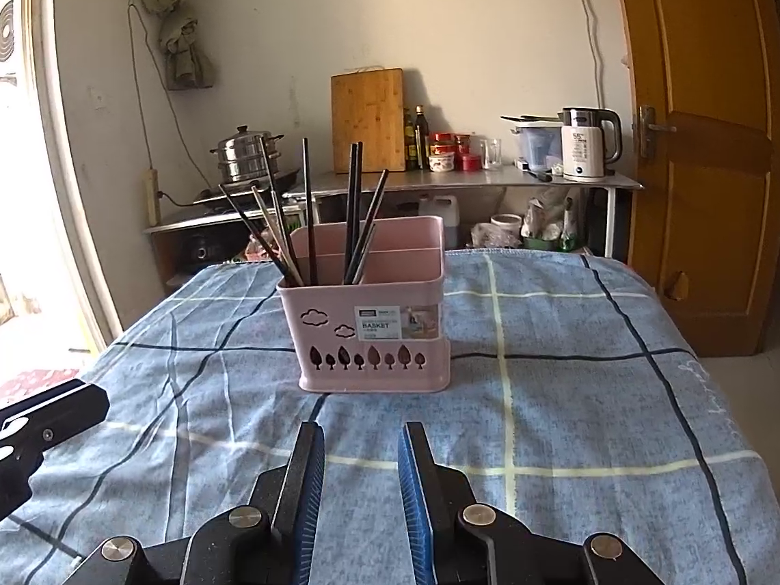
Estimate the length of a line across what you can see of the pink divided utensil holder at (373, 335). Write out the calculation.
Physical span: about 13.8 cm
Edge pixels: (285, 312), (441, 303)
Span in the image = sqrt((441 - 285)^2 + (312 - 303)^2) = 156 px
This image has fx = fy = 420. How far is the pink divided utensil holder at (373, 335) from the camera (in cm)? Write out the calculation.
Depth = focal length * physical span / span in the image = 420 * 13.8 / 156 = 37.2 cm
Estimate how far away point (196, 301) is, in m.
0.658
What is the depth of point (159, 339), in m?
0.547
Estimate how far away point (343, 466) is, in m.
0.311
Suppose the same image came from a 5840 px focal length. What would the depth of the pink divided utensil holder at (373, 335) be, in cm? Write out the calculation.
Depth = focal length * physical span / span in the image = 5840 * 13.8 / 156 = 516.6 cm
